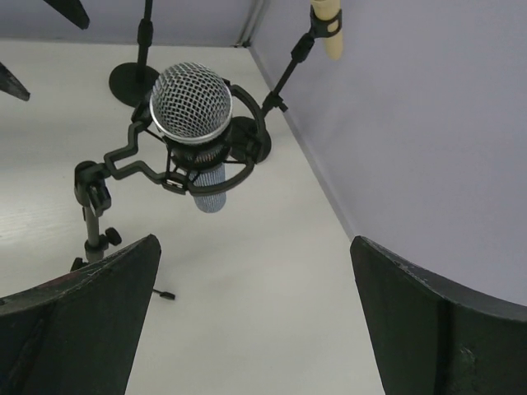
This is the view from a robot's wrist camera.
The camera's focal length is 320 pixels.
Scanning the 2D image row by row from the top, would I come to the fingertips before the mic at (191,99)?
no
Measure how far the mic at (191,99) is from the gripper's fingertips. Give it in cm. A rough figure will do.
10cm
